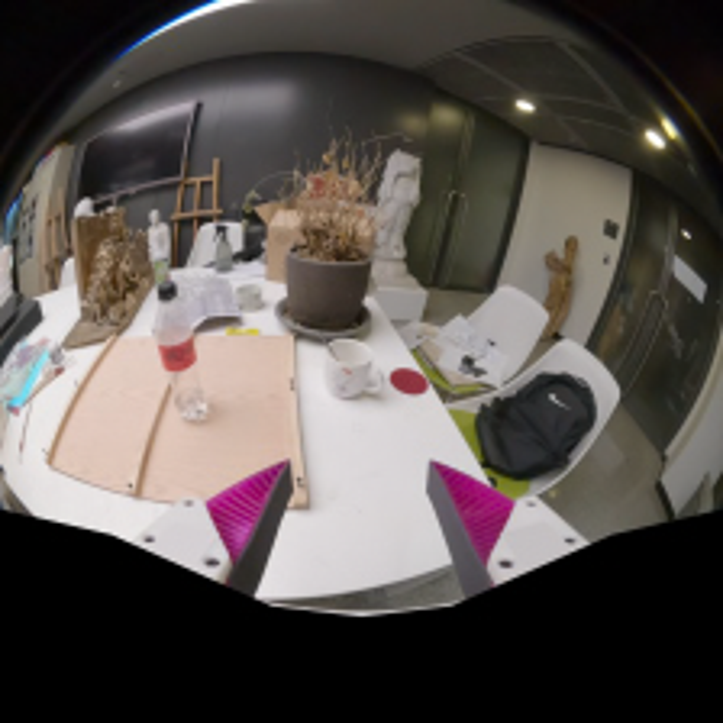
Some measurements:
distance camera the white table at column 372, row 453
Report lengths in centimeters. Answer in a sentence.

In camera coordinates, the white table at column 372, row 453 has a depth of 46 centimeters.

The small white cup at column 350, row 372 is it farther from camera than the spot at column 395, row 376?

no

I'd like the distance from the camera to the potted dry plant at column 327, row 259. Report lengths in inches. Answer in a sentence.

From the lens, the potted dry plant at column 327, row 259 is about 26 inches away.

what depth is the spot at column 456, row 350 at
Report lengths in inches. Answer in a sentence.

The spot at column 456, row 350 lies at roughly 52 inches from the camera.

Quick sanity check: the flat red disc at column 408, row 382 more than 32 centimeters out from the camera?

yes

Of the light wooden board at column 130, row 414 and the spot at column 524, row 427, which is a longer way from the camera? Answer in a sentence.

In this photo, of the light wooden board at column 130, row 414 and the spot at column 524, row 427, the more distant one is the spot at column 524, row 427.

